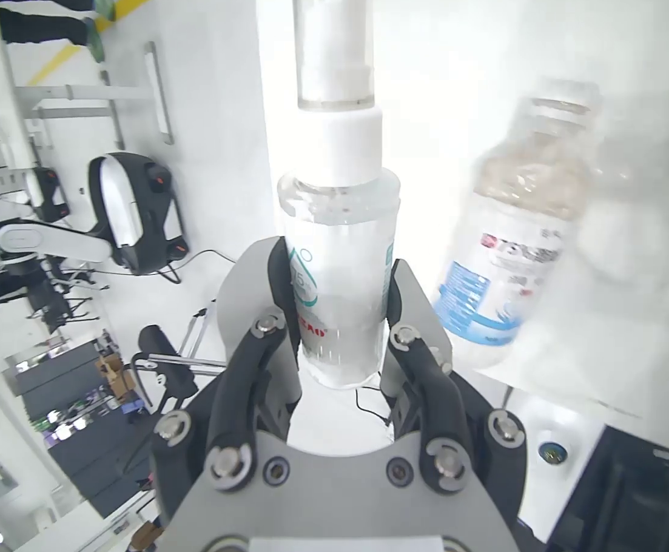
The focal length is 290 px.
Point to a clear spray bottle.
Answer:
(336,143)

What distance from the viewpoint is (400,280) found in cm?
11.0

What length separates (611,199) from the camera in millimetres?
165

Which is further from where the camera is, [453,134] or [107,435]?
[107,435]

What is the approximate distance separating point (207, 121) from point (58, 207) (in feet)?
11.75

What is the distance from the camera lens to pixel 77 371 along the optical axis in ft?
15.96

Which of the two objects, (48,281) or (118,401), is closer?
(48,281)

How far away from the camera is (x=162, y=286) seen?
2377 millimetres

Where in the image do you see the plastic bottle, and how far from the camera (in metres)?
(512, 236), 0.154 metres

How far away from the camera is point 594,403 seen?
0.21 meters

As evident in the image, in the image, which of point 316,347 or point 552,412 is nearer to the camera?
point 316,347

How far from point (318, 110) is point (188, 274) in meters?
2.17

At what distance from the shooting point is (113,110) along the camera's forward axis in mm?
1836

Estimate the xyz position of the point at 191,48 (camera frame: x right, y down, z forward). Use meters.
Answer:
(-0.633, -0.999, 1.210)

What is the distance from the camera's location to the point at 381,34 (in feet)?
0.68

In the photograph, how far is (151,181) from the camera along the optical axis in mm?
1614

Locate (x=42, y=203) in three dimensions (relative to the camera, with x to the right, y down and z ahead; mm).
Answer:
(-3515, -866, 3323)

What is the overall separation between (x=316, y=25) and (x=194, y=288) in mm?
2181

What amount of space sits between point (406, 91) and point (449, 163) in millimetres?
64
